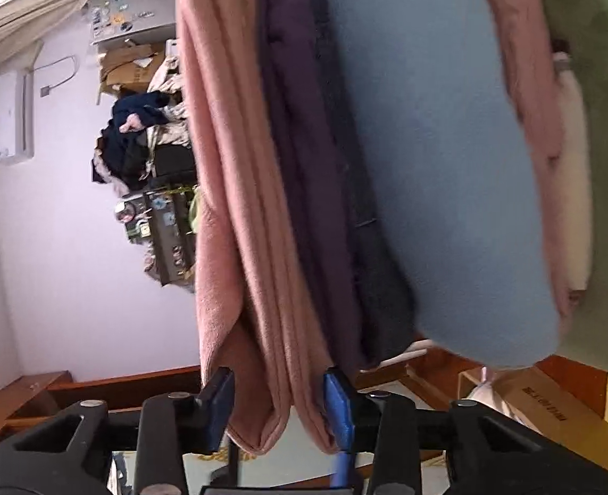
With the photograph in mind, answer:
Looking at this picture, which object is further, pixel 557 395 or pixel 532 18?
pixel 557 395

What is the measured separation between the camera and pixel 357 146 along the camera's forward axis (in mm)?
183

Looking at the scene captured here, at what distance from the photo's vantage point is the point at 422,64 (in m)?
0.159

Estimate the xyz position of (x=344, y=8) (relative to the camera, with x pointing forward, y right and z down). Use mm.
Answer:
(171, 22, -119)

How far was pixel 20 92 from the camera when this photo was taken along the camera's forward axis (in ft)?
7.622

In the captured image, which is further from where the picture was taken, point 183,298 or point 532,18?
point 183,298

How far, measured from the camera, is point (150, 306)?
2565 mm

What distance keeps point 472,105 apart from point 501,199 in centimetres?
4.3

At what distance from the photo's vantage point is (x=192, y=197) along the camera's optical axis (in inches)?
94.59

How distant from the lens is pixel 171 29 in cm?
211.1

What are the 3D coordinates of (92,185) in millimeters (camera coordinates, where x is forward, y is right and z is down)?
(2520, -1495, -471)

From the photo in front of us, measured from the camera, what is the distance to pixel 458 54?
153mm

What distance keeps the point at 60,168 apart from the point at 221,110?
3003 millimetres

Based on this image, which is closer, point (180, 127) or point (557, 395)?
point (557, 395)

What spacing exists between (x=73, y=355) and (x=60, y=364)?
146 millimetres

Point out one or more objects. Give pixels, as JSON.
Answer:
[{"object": "pink garment", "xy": [236, 180]}]

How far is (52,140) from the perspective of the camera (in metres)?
2.475
